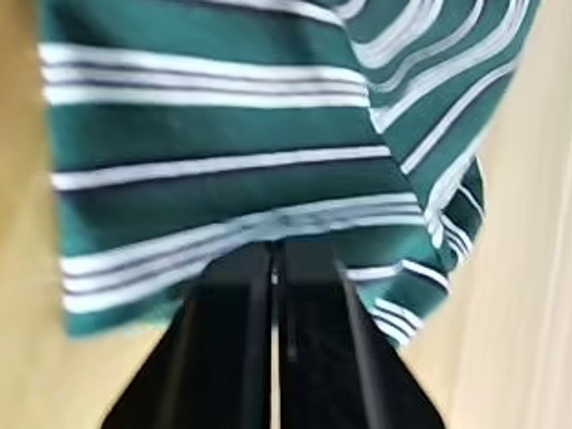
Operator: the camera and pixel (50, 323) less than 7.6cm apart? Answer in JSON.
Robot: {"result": false}
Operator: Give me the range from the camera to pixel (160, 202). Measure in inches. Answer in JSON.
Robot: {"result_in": 4.4}
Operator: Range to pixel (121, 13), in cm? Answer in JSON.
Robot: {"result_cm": 10.2}
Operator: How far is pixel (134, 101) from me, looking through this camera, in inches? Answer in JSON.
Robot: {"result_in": 4.2}
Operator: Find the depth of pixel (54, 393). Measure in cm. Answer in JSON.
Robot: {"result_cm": 11.1}
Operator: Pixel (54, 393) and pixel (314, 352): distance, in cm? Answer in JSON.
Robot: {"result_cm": 7.1}
